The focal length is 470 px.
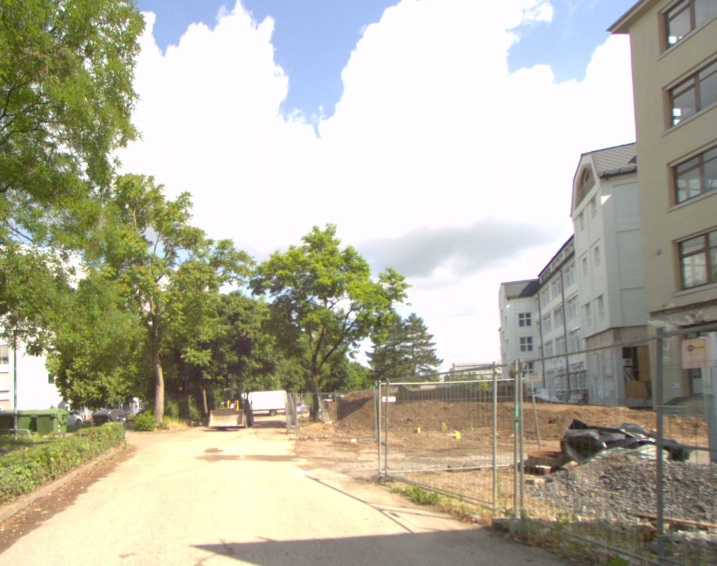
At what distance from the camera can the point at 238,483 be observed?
30.5 feet

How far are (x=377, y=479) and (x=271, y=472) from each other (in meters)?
2.62

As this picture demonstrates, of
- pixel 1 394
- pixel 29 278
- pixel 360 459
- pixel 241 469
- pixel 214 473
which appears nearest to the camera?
pixel 29 278

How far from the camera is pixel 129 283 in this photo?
21975 millimetres

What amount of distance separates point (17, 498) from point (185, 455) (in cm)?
842

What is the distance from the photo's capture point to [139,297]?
73.0ft

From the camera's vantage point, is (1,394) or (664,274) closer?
(664,274)

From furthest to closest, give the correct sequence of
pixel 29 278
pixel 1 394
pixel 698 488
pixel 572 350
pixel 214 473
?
pixel 572 350 > pixel 1 394 > pixel 214 473 > pixel 29 278 > pixel 698 488

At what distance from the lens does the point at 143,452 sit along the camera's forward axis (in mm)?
14703

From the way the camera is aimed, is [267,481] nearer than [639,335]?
Yes

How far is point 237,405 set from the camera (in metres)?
26.9

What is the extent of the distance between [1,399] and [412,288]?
45582mm

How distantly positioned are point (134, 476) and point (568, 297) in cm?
6399

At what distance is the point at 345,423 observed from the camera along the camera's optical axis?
79.5ft

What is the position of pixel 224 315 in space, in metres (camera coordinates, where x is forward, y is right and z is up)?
(37.55, -11.05, -2.36)

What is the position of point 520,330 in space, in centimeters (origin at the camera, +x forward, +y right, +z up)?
(8430, 2439, -819)

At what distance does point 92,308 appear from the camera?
10528 millimetres

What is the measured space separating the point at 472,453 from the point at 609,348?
3032 cm

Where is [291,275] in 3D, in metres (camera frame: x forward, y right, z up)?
(26.20, -3.81, 0.47)

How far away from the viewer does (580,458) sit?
31.2 feet

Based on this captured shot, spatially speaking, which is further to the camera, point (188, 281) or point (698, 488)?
point (188, 281)

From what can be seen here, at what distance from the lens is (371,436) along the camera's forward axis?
20.4m

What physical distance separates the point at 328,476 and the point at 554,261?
228 feet
